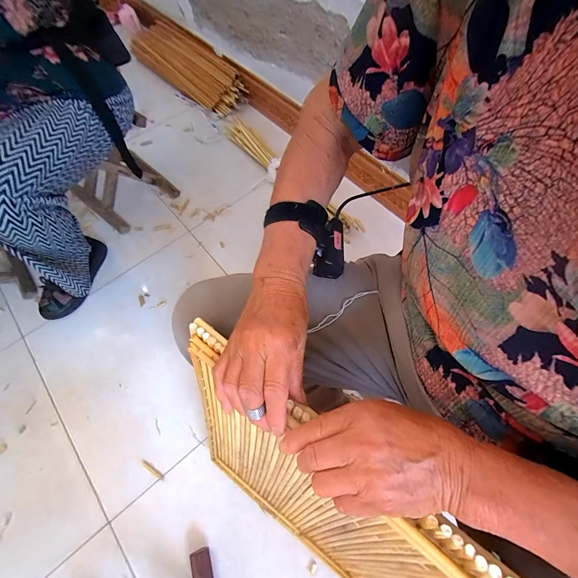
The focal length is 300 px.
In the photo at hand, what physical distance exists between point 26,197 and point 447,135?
586 millimetres

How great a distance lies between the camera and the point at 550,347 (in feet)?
0.618

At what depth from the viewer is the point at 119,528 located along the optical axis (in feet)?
1.891

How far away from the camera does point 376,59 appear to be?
8.54 inches

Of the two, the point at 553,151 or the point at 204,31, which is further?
the point at 204,31

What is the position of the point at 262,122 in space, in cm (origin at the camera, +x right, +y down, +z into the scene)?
(-8.7, -53.7, 97.5)

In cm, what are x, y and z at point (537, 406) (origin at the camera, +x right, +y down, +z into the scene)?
(18.7, 8.9, 22.8)

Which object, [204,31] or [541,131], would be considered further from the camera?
[204,31]

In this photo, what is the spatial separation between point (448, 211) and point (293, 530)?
2.019ft

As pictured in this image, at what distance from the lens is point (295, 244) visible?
0.995 feet

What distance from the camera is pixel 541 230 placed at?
17.0 cm

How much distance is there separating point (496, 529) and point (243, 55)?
1.161m

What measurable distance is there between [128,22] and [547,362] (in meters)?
1.519

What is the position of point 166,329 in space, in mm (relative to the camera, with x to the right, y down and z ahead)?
(-305, 101, 749)

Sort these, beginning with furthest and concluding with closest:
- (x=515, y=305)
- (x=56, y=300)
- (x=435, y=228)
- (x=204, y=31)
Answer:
(x=204, y=31) → (x=56, y=300) → (x=435, y=228) → (x=515, y=305)

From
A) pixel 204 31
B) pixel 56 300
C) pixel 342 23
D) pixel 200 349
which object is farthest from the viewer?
pixel 204 31

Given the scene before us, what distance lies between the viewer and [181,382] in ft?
2.289

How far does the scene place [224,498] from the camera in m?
0.606

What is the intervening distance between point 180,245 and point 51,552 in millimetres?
688

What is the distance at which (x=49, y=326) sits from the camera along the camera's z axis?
741 millimetres

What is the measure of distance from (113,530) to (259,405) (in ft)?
1.889

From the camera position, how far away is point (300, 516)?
1.839 ft

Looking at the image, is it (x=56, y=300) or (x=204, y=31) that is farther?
(x=204, y=31)
